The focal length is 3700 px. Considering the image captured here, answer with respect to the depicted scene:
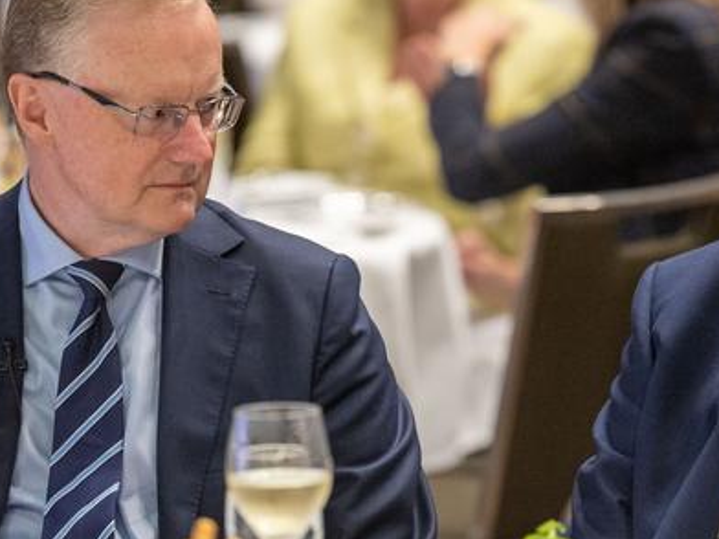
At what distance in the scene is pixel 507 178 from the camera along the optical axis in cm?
810

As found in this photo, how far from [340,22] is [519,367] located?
3167mm

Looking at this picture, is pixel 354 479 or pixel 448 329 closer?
pixel 354 479

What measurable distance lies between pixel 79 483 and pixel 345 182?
17.4ft

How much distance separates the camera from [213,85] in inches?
170

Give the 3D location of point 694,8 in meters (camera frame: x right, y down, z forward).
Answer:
(0.69, -0.54, 7.59)

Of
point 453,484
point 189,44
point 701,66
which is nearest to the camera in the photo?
point 189,44

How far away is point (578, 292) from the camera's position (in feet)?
21.8

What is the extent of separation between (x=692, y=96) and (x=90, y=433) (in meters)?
3.48

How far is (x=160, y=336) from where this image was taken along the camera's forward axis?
4361mm

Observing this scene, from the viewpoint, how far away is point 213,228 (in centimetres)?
447

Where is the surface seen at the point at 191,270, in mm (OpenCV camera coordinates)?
(-199, 1, 4388)

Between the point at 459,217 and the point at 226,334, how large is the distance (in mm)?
5168

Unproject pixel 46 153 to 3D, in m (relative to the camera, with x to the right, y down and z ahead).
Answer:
(-0.37, -0.14, 4.45)

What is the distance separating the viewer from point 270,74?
10843mm

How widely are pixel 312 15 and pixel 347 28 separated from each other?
12 centimetres

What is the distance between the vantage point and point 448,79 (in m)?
8.46

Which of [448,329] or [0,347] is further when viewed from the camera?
[448,329]

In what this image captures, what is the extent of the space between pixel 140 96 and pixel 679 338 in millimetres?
692

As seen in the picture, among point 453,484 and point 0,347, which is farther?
point 453,484

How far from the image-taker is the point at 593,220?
21.4 feet

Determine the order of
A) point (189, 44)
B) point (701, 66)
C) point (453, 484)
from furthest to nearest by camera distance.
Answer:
point (453, 484) → point (701, 66) → point (189, 44)

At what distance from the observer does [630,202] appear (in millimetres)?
6434
